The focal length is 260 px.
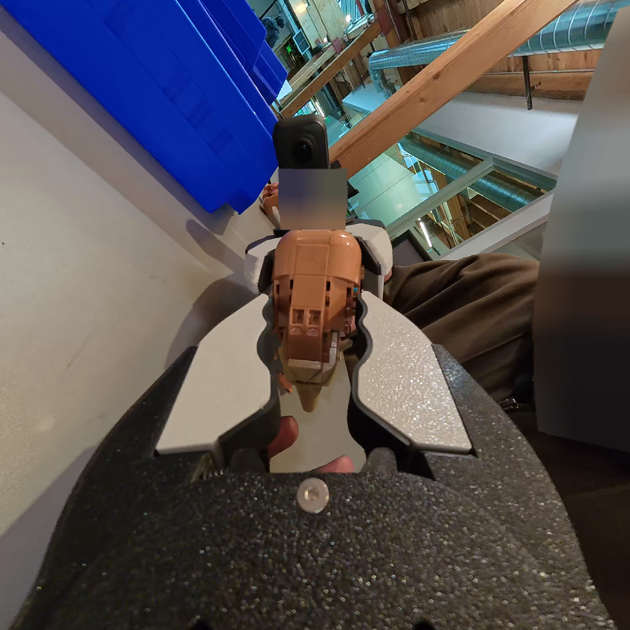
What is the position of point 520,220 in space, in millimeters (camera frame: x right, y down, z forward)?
(1649, -758, 2124)

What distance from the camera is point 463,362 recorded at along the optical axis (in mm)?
329

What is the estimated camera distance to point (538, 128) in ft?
8.54

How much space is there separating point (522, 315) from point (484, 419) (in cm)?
32.9

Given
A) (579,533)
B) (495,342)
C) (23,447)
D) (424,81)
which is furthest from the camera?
(424,81)

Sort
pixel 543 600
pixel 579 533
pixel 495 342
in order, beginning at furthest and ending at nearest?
pixel 495 342 > pixel 579 533 > pixel 543 600

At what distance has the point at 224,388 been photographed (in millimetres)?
77

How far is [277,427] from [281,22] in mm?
7216

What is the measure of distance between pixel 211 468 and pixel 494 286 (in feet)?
1.35

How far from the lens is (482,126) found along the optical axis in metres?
3.17

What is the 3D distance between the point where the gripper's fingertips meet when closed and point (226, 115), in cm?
19.7

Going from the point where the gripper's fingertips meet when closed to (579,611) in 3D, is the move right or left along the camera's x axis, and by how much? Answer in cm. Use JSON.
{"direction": "right", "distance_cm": 4.1}

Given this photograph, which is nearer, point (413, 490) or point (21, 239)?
point (413, 490)

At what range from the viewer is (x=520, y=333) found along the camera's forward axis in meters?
0.31

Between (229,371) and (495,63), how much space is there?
210.9cm

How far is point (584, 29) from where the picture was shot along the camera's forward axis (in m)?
1.62

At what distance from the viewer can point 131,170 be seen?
0.705 ft

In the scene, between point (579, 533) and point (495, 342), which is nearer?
point (579, 533)

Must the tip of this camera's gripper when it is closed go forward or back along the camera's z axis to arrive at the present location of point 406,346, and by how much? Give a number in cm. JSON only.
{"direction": "back", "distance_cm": 5.3}

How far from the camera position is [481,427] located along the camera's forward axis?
66 millimetres

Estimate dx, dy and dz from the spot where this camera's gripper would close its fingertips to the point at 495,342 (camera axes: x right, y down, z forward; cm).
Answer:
(22.0, 4.3, 17.7)

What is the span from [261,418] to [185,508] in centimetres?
2.5

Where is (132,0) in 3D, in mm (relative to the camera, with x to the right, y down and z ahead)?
(-126, -218, 183)

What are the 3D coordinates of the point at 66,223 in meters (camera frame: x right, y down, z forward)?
(-0.136, -0.050, 0.145)

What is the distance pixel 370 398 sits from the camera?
0.07 metres

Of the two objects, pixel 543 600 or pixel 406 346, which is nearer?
pixel 543 600

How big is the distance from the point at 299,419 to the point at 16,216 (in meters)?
0.22
